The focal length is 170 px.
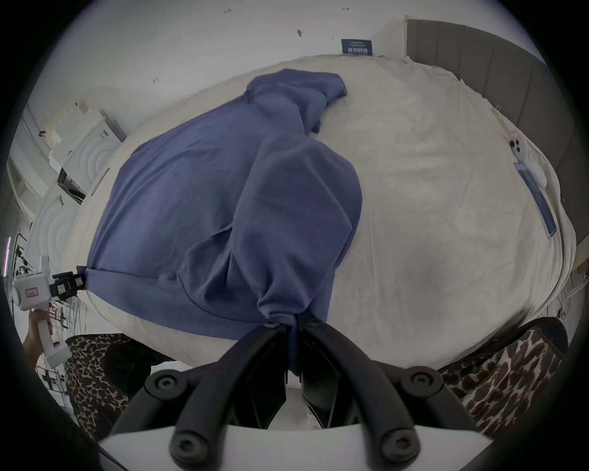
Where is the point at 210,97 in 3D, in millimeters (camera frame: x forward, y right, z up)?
(441, -300, 492)

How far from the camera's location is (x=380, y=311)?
114mm

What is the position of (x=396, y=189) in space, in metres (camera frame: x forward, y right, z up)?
(0.147, 0.098, 0.044)

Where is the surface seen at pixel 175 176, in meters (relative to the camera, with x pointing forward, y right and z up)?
(0.225, -0.191, 0.095)

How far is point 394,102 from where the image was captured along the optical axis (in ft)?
0.709

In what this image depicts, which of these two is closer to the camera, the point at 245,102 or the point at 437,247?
the point at 437,247

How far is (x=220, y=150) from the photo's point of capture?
219 mm

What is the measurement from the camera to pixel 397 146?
0.171 m

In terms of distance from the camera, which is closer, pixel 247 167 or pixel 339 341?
pixel 339 341

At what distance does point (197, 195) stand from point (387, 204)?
21.6cm

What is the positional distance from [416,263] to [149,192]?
1.279 ft

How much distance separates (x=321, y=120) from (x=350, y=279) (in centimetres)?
22.1

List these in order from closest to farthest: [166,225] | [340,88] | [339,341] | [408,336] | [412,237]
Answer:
[339,341] → [408,336] → [412,237] → [166,225] → [340,88]

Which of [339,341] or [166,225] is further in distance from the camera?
[166,225]

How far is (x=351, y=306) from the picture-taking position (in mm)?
121

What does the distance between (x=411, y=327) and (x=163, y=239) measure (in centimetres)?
27.9

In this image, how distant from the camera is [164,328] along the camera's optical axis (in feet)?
0.489

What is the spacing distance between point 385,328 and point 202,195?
236mm

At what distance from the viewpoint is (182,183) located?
0.213 meters

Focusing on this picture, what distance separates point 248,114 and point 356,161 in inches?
8.30

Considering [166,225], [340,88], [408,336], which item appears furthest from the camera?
[340,88]

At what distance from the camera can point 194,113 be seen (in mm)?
371

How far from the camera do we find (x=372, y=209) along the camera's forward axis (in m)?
0.144
